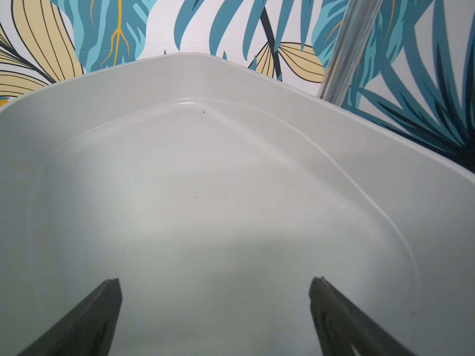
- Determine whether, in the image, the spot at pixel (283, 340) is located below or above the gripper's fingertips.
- Below.
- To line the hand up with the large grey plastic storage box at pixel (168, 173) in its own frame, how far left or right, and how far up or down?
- Left 6.7 centimeters, down 3.8 centimeters.
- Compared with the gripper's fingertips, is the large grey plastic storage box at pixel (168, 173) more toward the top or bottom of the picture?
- Top.
